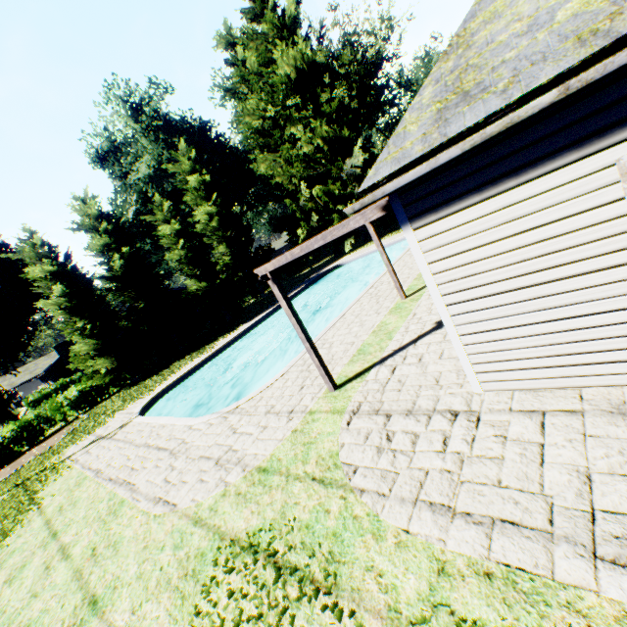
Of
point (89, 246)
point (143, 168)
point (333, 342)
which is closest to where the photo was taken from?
point (333, 342)

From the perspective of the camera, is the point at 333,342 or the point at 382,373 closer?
the point at 382,373

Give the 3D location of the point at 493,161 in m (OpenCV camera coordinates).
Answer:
(1.94, -1.65, 3.39)

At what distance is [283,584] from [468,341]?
3829 mm

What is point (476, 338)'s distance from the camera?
4.43m

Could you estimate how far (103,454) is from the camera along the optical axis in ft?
37.1

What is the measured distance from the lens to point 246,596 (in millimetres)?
3654

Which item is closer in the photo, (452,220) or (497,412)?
(452,220)

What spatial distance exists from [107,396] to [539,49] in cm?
2922

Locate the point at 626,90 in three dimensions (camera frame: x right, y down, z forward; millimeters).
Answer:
(2666, -1898, 2670)

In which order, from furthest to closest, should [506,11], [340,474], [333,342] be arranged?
[333,342], [340,474], [506,11]

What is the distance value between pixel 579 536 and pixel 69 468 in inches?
597

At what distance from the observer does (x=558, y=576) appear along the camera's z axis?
8.21 feet

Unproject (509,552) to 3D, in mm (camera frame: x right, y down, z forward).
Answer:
(1759, 2136, 2807)

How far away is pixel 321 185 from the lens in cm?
3138

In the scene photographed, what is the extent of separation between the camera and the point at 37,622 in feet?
16.4

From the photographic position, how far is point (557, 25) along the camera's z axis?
9.33ft

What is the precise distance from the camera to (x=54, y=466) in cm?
1280

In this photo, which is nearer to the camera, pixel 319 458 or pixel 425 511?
pixel 425 511

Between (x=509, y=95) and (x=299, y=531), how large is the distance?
17.9 ft

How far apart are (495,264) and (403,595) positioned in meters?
3.64

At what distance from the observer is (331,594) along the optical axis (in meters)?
3.23

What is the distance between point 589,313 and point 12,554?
12647 millimetres
